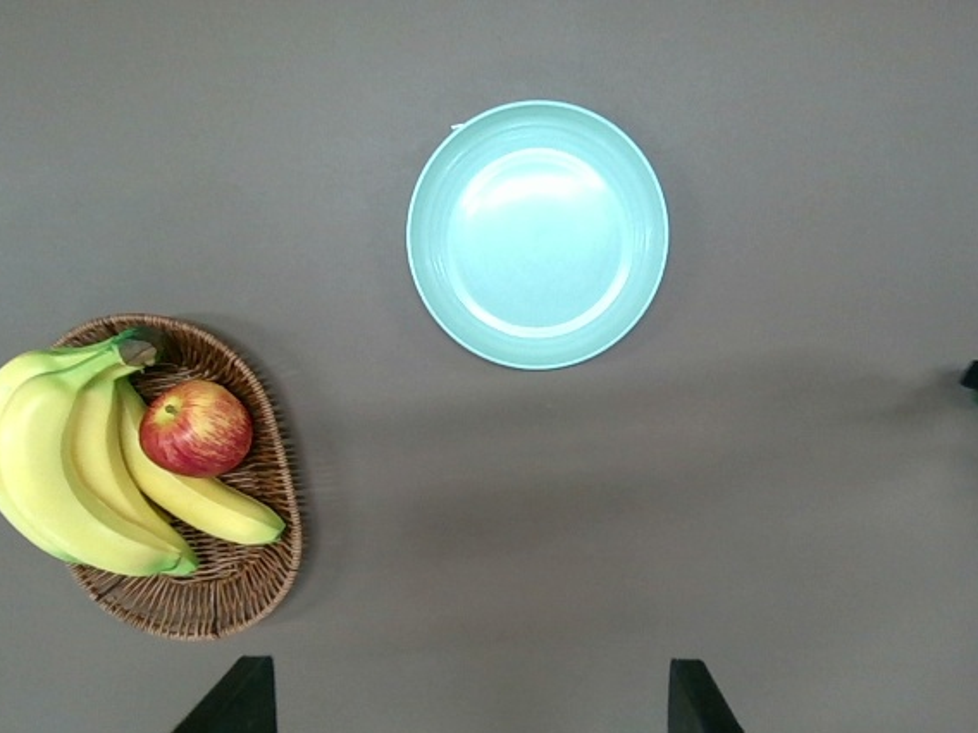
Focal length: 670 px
Before I pick it up, is the plate at (x=536, y=214) wider than 50 cm? Yes or no?
Answer: No.
dist the plate at (x=536, y=214) to the brown wicker basket at (x=238, y=584)? Round it. Tell me briefly.
Answer: Between the plate at (x=536, y=214) and the brown wicker basket at (x=238, y=584), the distance is 40 cm.
